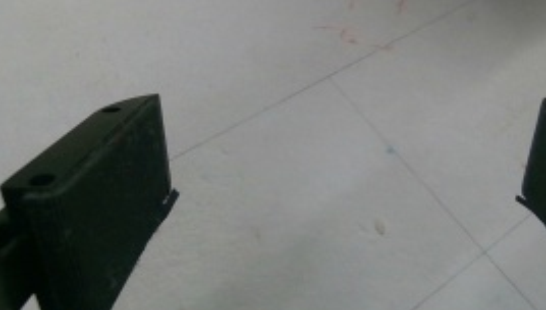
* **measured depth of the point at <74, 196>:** 2.8 inches
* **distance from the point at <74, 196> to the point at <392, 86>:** 5.6 inches
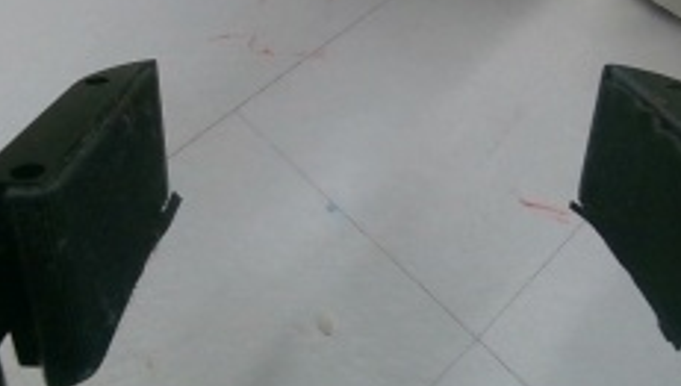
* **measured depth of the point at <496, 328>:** 6.3 inches
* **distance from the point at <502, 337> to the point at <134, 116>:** 4.1 inches
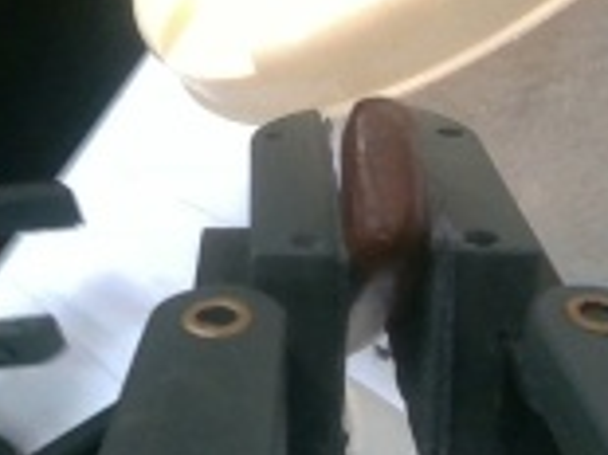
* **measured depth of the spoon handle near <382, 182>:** 3.5 inches
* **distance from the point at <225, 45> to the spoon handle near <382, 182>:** 4.3 inches
